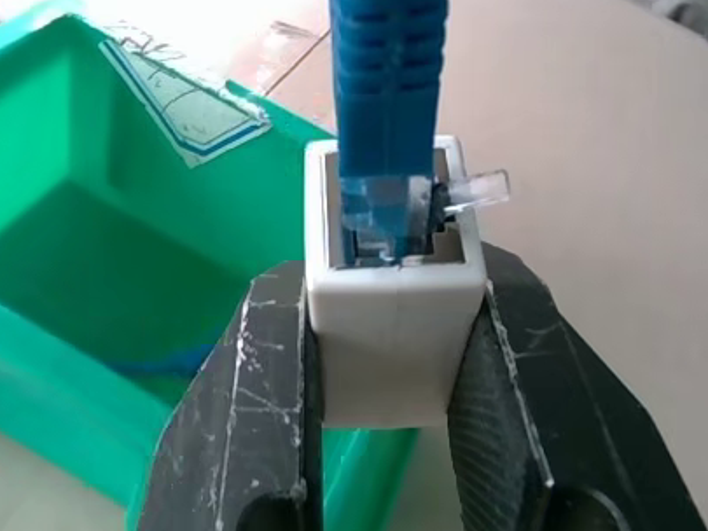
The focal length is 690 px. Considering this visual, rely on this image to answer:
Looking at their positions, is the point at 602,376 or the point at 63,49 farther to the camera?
the point at 63,49

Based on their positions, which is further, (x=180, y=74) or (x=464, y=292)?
(x=180, y=74)

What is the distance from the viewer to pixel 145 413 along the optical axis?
154 millimetres

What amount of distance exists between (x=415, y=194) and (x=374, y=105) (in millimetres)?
11

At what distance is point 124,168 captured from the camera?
257mm

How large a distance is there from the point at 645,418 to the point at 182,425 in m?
0.042

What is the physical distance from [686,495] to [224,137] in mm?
188

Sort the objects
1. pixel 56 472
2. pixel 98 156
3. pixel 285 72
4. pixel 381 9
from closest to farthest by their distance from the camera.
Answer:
1. pixel 381 9
2. pixel 56 472
3. pixel 98 156
4. pixel 285 72

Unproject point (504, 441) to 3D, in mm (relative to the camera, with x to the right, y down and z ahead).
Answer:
(14, 16, 66)

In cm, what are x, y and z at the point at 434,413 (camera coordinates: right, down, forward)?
(1.0, 1.8, 8.8)

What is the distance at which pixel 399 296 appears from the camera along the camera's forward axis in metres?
0.074

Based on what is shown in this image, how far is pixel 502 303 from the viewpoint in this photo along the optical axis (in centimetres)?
7.6

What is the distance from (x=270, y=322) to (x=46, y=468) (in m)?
0.170

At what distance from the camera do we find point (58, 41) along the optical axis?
22.4cm

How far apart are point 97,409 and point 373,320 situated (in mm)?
101

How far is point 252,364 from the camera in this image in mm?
68

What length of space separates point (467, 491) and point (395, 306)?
2.2 cm

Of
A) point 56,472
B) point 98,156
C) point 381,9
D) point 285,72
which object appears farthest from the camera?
point 285,72

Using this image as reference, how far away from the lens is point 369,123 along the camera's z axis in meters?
0.067

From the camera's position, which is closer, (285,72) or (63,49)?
(63,49)

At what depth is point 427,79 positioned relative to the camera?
6.5cm

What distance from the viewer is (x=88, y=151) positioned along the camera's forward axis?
10.21 inches

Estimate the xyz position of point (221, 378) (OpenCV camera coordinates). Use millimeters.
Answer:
(-13, 11, 67)
